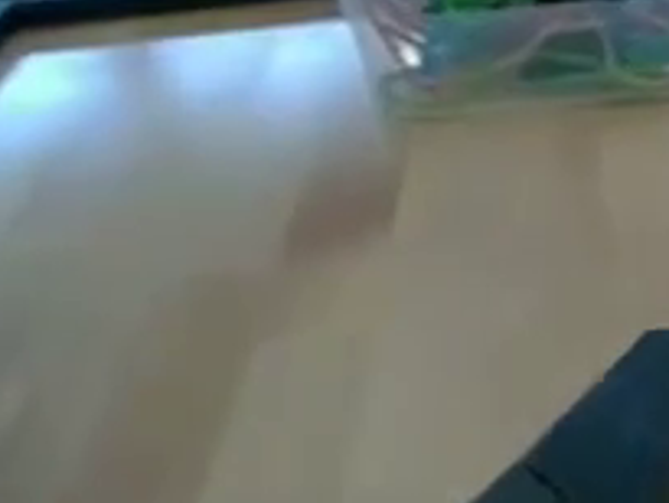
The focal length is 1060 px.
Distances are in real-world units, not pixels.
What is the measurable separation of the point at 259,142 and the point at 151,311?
138mm

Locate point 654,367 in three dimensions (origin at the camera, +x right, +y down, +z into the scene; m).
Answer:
(0.028, 0.011, 0.092)

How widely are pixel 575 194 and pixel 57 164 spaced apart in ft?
0.915

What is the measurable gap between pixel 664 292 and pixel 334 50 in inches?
12.43

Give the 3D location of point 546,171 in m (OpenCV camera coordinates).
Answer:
(0.097, -0.037, 0.482)

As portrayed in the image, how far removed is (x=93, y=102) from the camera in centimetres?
65.6

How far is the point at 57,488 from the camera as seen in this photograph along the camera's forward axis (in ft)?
1.276

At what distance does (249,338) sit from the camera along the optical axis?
16.99 inches

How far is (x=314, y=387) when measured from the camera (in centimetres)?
39.9

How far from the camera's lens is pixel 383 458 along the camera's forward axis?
1.182 feet

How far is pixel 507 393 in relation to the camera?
0.369 meters

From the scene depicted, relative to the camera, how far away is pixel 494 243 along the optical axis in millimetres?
444

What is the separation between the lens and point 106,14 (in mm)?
770

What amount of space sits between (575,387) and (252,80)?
33.8 cm

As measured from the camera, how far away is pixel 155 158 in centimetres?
58.0

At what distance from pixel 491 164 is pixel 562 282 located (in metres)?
0.103

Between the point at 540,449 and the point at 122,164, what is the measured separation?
20.47 inches

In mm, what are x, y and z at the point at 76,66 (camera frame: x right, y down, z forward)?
(-152, -115, 707)
